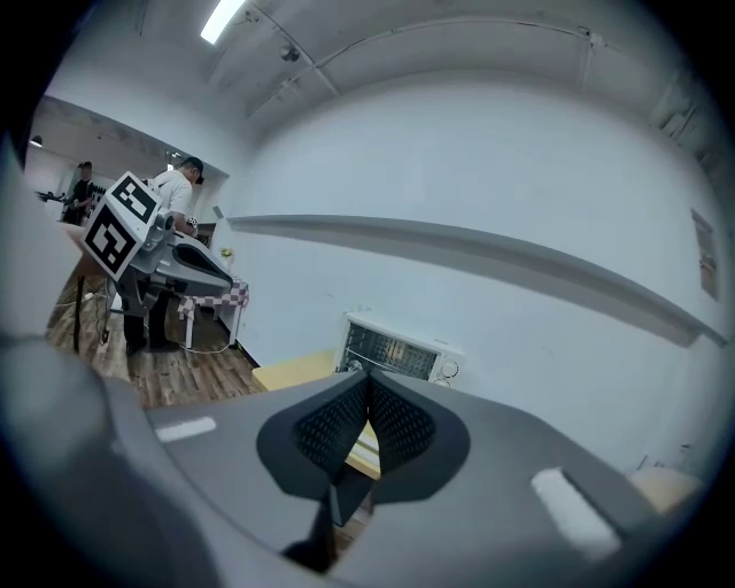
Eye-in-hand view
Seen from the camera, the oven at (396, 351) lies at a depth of 66 centimetres.
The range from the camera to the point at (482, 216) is 64 centimetres.
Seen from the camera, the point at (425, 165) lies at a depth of 79 centimetres.
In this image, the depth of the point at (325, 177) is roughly 113 centimetres.
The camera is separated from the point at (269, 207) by 146 centimetres.
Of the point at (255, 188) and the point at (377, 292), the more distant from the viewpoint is the point at (255, 188).
